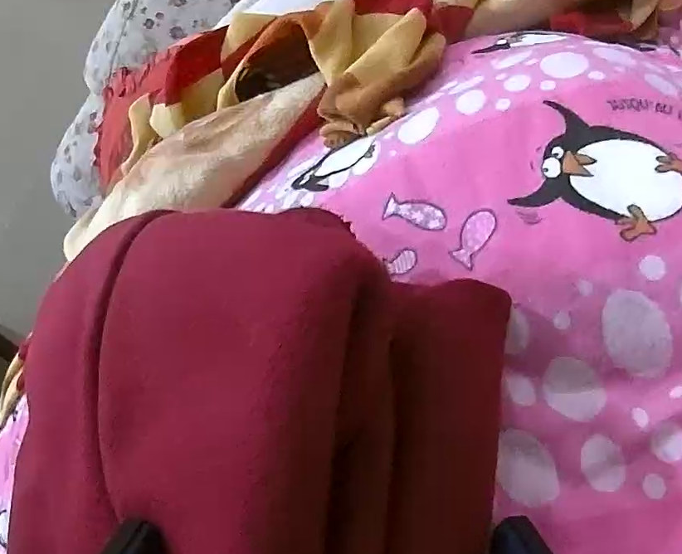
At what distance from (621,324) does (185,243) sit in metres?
0.115

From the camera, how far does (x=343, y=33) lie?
268 millimetres

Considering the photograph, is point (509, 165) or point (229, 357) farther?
point (509, 165)

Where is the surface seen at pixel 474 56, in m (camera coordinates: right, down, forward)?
(0.068, -0.117, 0.243)

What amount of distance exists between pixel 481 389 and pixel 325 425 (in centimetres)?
4.2

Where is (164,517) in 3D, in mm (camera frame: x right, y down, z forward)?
(-38, 50, 96)

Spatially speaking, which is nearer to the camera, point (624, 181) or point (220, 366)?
point (220, 366)

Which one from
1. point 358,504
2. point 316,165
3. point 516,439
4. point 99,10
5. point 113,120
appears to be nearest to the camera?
point 358,504

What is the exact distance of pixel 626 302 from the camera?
0.119m

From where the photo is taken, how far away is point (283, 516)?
0.086 metres

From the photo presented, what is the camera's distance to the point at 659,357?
114 mm

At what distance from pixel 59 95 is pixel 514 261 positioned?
4.287 ft

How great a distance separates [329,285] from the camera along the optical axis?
103 mm

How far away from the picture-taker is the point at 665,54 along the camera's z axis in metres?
0.241

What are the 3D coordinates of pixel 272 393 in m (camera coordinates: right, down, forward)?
(-0.013, 0.022, 0.093)

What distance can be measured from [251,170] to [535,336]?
0.203 metres

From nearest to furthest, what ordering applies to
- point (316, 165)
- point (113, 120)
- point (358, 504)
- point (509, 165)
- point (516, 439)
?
1. point (358, 504)
2. point (516, 439)
3. point (509, 165)
4. point (316, 165)
5. point (113, 120)

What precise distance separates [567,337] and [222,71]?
0.401 meters

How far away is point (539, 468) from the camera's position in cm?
11.4

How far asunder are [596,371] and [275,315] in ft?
0.280

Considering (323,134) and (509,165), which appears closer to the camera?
(509,165)

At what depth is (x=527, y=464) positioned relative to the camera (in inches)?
4.53

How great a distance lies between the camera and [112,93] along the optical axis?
0.818 metres
